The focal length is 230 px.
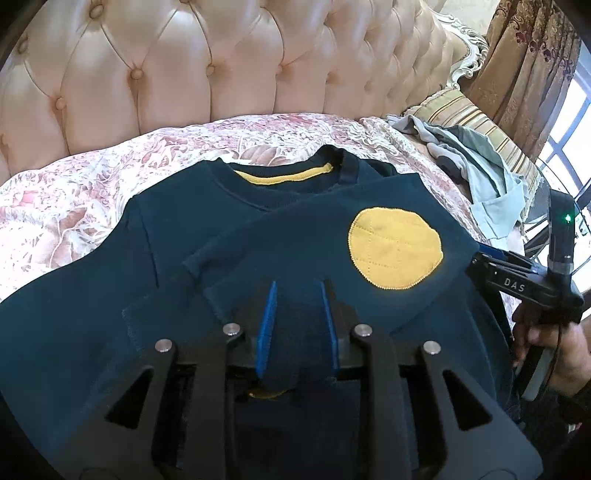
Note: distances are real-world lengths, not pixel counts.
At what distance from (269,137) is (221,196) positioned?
146mm

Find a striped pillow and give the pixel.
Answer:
[480, 122]

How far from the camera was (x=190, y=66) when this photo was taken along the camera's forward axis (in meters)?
0.24

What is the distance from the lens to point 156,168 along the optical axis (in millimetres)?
210

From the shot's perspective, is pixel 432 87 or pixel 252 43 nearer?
pixel 252 43

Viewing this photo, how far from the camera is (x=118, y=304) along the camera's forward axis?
0.380ft

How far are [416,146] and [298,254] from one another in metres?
0.47

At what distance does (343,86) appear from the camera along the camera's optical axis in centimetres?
43.6

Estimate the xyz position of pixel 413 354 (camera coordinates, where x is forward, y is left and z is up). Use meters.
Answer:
(0.063, -0.040, -0.042)

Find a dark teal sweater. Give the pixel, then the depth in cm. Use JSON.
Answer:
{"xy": [177, 229], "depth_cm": 15.6}

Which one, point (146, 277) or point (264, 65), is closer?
point (146, 277)

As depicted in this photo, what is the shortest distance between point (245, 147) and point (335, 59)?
0.32 metres

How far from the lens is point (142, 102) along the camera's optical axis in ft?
0.79

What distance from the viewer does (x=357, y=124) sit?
1.450ft

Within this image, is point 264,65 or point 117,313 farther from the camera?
point 264,65

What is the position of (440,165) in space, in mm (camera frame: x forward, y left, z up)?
(418, -314, 147)

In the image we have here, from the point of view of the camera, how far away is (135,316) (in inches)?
4.46

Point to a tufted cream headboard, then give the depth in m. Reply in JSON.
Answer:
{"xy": [185, 74], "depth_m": 0.251}

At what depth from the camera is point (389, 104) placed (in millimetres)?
556

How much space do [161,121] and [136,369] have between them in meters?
0.36
